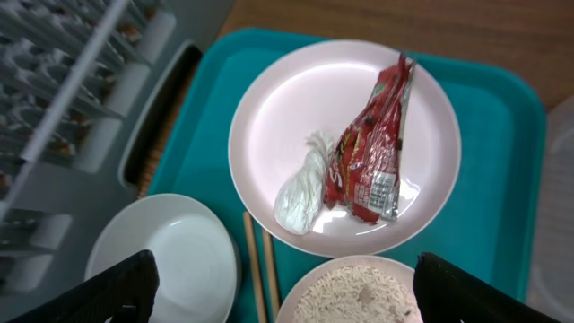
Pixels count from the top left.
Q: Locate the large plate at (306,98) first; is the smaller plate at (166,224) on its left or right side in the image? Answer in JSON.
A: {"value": "left"}
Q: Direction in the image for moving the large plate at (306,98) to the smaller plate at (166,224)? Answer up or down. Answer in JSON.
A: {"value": "down"}
